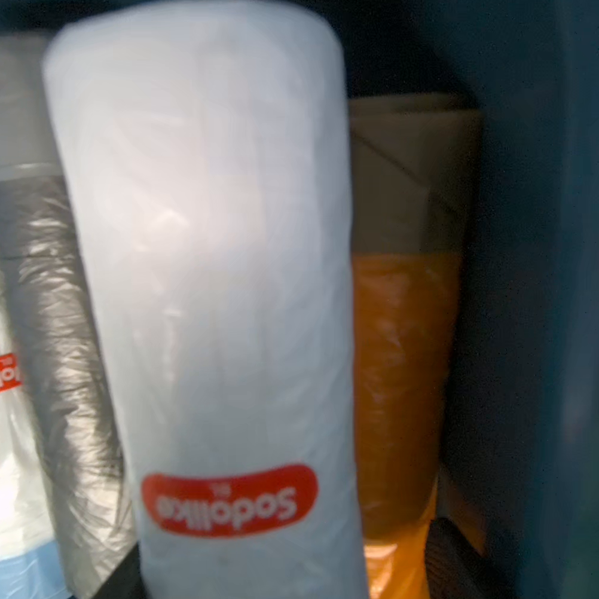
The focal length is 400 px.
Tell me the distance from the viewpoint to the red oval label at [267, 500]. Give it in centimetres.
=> The depth is 6.1 cm.
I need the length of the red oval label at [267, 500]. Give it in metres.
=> About 0.027 m, I think.
